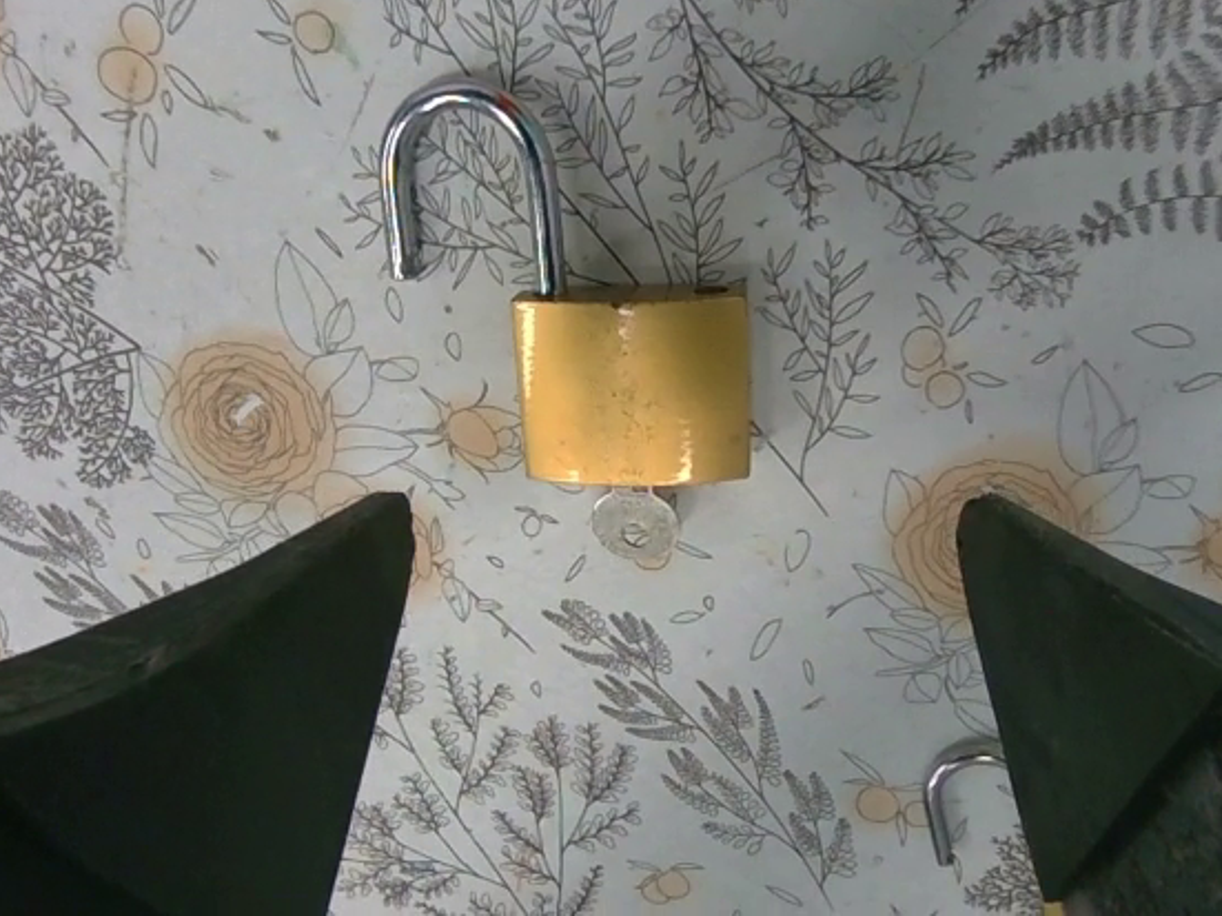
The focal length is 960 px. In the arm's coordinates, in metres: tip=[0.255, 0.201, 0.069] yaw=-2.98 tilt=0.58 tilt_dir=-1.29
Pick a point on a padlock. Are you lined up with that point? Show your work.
Padlock: pixel (630, 351)
Going straight down, the gripper lands at: (704, 418)
Error right in the picture ≈ -0.015 m
Error up in the picture ≈ 0.015 m
Picture right, in the arm's axes = (cos(yaw), sin(yaw)) = (cos(-2.98), sin(-2.98)) = (-0.987, -0.161)
Picture up, in the arm's axes = (-sin(yaw), cos(yaw)) = (0.161, -0.987)
Move = error right · picture right + error up · picture up = -0.015 · (-0.987, -0.161) + 0.015 · (0.161, -0.987) = (0.017, -0.012) m
Target = tip + move = (0.255, 0.201) + (0.017, -0.012) = (0.272, 0.189) m
Length of the move = √(0.017² + (-0.012)²) = 0.021 m
Lined up (within 0.02 m)? 0.021 ≥ 0.02, so no
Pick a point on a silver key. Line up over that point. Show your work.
Silver key: pixel (630, 517)
Going straight down, the gripper lands at: (704, 418)
Error right in the picture ≈ -0.018 m
Error up in the picture ≈ -0.029 m
Picture right, in the arm's axes = (cos(yaw), sin(yaw)) = (cos(-2.98), sin(-2.98)) = (-0.987, -0.161)
Picture up, in the arm's axes = (-sin(yaw), cos(yaw)) = (0.161, -0.987)
Move = error right · picture right + error up · picture up = -0.018 · (-0.987, -0.161) + (-0.029) · (0.161, -0.987) = (0.013, 0.032) m
Target = tip + move = (0.255, 0.201) + (0.013, 0.032) = (0.268, 0.233) m
Length of the move = √(0.013² + 0.032²) = 0.035 m
Lined up to begin with (within 0.02 m)? 0.035 ≥ 0.02, so no
